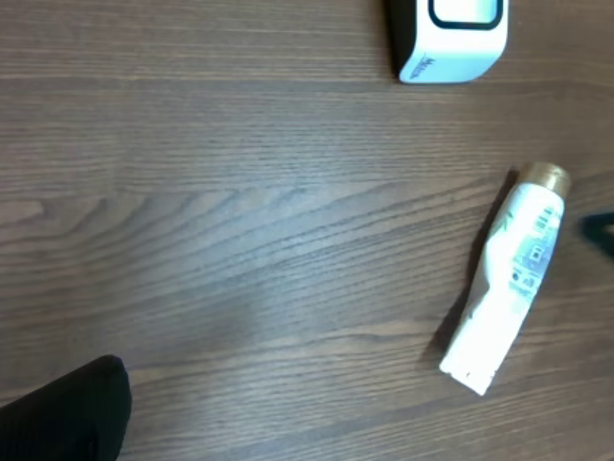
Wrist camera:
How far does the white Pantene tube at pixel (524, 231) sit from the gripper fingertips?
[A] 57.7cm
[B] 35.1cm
B
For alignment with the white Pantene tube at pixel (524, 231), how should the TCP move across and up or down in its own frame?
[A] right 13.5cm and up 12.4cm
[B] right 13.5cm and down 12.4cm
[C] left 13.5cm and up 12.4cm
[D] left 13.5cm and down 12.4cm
B
